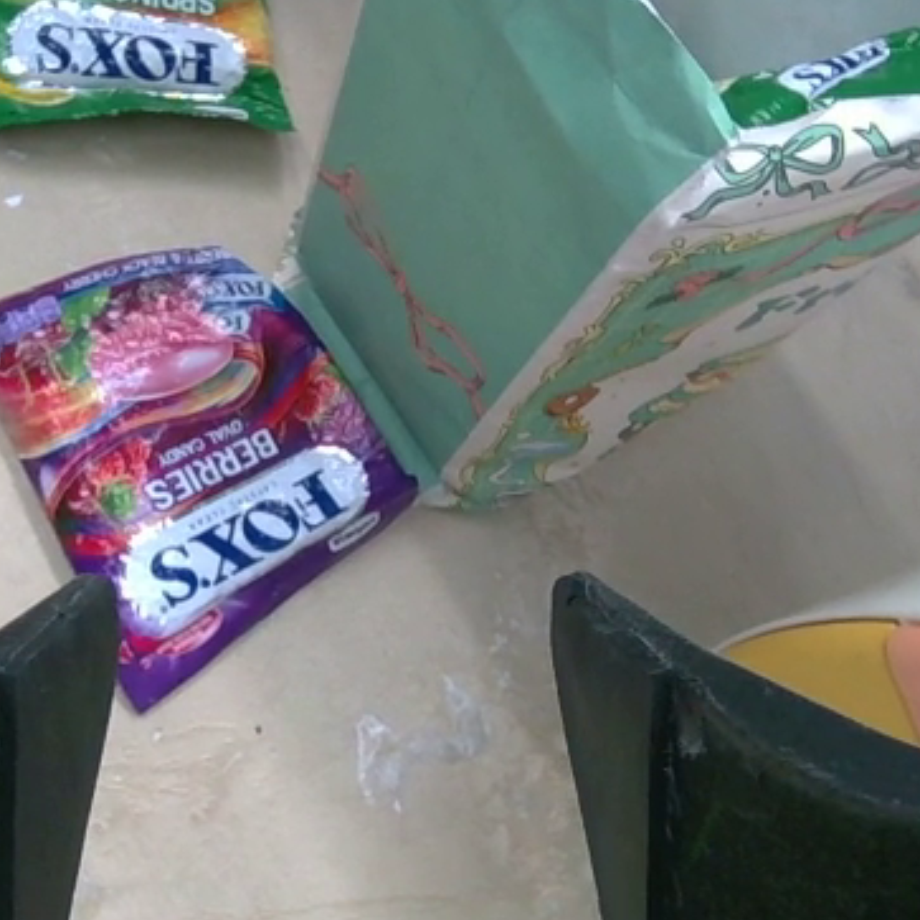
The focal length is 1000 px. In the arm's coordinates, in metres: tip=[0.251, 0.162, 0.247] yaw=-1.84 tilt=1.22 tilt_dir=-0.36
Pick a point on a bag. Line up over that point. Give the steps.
Bag: pixel (553, 247)
Spot straight below the gripper: (181, 724)
Offset right in the picture ≈ 0.066 m
Offset up in the picture ≈ 0.099 m
Picture right, in the arm's axes = (cos(yaw), sin(yaw)) = (cos(-1.84), sin(-1.84)) = (-0.266, -0.964)
Picture up, in the arm's axes = (-sin(yaw), cos(yaw)) = (0.964, -0.266)
Move = offset right × picture right + offset up × picture up = 0.066 × (-0.266, -0.964) + 0.099 × (0.964, -0.266) = (0.078, -0.090) m
Target = tip + move = (0.251, 0.162) + (0.078, -0.090) = (0.329, 0.072) m
Length of the move = √(0.078² + (-0.090)²) = 0.119 m
Lined up before moving (within 0.02 m)? 0.119 ≥ 0.02, so no
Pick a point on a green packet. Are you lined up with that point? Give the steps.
Green packet: pixel (908, 62)
Spot straight below the gripper: (181, 724)
Offset right in the picture ≈ 0.165 m
Offset up in the picture ≈ 0.159 m
Picture right, in the arm's axes = (cos(yaw), sin(yaw)) = (cos(-1.84), sin(-1.84)) = (-0.266, -0.964)
Picture up, in the arm's axes = (-sin(yaw), cos(yaw)) = (0.964, -0.266)
Move = offset right × picture right + offset up × picture up = 0.165 × (-0.266, -0.964) + 0.159 × (0.964, -0.266) = (0.109, -0.201) m
Target = tip + move = (0.251, 0.162) + (0.109, -0.201) = (0.360, -0.039) m
Length of the move = √(0.109² + (-0.201)²) = 0.229 m
Lined up (within 0.02 m)? 0.229 ≥ 0.02, so no
